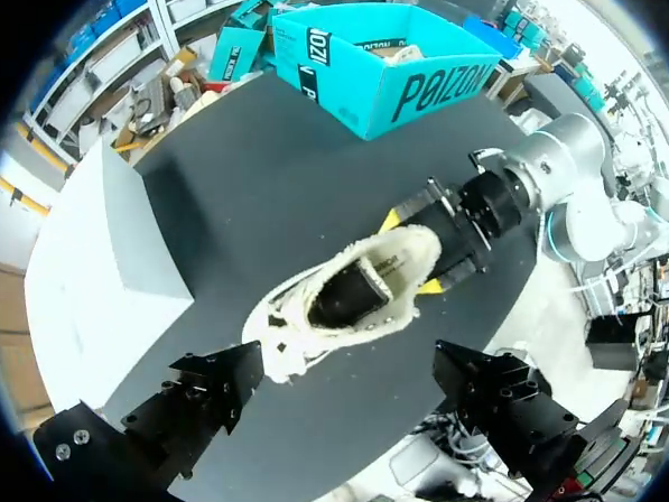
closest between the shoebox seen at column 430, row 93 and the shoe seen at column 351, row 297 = shoe
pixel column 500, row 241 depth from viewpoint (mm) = 333
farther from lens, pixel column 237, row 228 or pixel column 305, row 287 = pixel column 237, row 228
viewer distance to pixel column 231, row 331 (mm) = 277
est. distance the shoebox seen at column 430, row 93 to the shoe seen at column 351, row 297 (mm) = 370
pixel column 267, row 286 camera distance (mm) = 295
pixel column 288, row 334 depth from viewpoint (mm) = 207
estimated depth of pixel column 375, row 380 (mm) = 272
